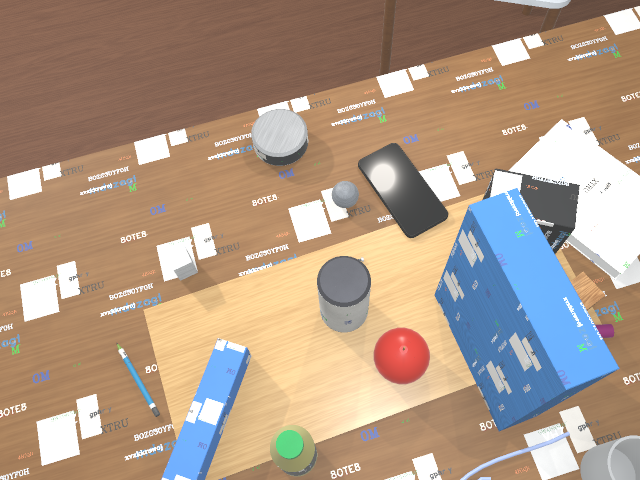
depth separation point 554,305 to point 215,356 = 9.1 inches
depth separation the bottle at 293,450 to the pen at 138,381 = 6.1 inches
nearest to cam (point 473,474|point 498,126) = point 473,474
